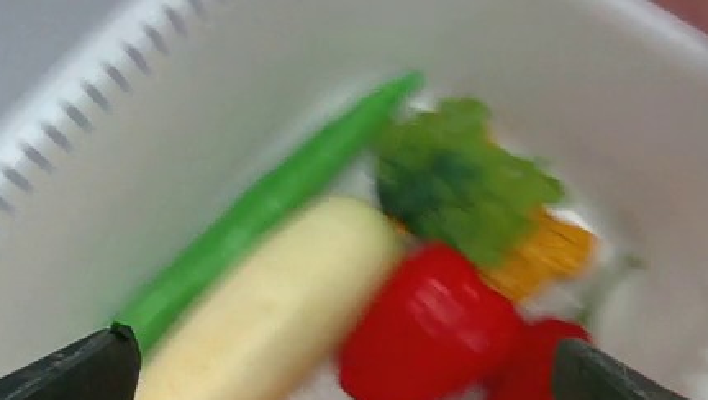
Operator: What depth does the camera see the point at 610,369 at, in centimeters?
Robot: About 11.6cm.
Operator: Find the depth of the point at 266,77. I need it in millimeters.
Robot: 388mm, roughly.
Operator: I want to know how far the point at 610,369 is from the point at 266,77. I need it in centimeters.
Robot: It's about 30.1cm.
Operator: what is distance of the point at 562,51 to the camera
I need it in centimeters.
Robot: Its depth is about 34.3cm.
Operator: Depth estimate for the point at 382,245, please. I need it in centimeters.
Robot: Maybe 35.7cm.
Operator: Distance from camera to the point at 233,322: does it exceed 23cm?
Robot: yes
